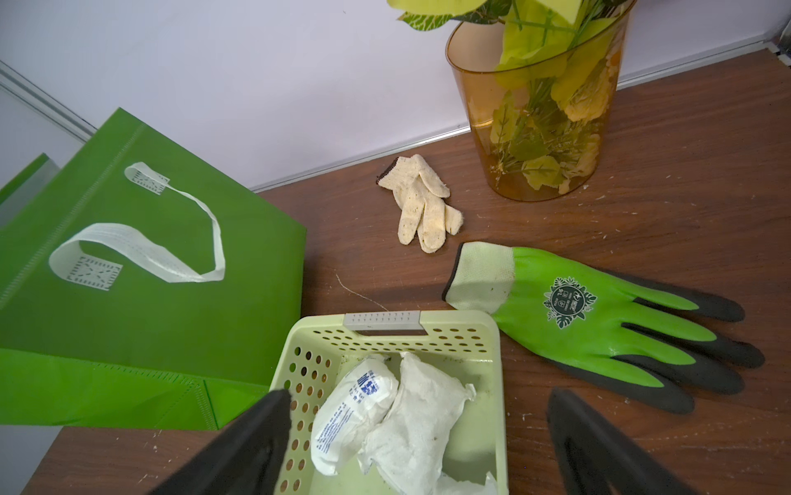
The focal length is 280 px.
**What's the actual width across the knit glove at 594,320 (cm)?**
9.3 centimetres or so.

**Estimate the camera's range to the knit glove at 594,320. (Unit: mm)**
It's about 238 millimetres away.

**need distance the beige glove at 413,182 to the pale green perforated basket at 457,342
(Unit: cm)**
It's about 23.9 centimetres.

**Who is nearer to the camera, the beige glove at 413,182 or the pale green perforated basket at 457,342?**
The nearer one is the pale green perforated basket.

